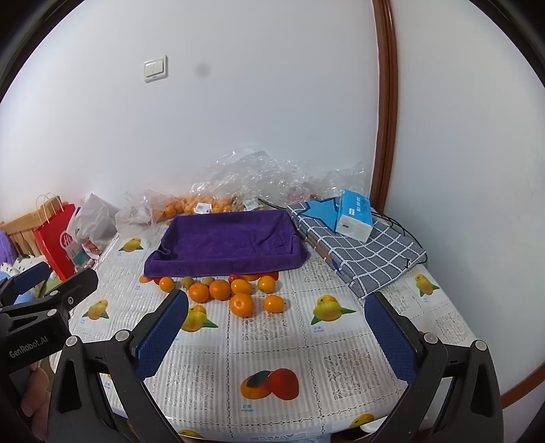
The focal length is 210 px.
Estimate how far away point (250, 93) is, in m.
0.563
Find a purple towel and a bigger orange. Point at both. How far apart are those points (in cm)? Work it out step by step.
Purple towel: pixel (256, 242), depth ≈ 51.5 cm
Bigger orange: pixel (241, 303), depth ≈ 33.4 cm
Gap in the image plane ≈ 9.6 cm
Depth gap = 51.5 - 33.4 = 18.1 cm
Straight-line distance = sqrt(gap in the image plane^2 + depth gap^2) = sqrt(9.6^2 + 18.1^2) = 20.5 cm
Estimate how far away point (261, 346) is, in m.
0.295
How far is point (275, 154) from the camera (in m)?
0.685
